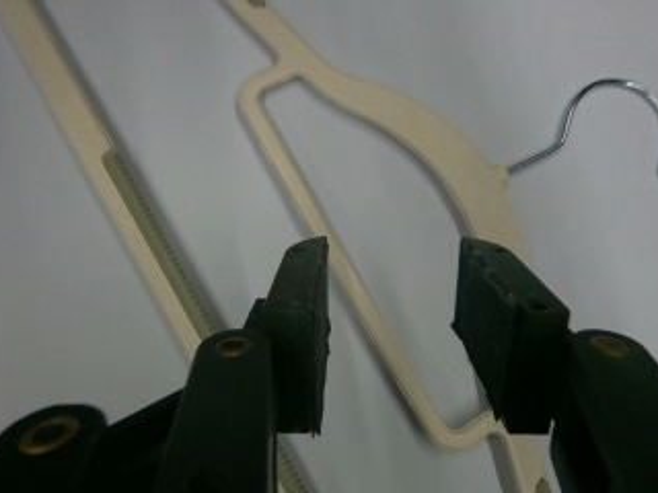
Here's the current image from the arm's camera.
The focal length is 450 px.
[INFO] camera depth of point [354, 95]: 7 in
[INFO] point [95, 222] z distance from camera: 6 in
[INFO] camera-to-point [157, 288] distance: 6 in
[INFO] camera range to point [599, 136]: 7 in
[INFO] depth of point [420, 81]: 7 in
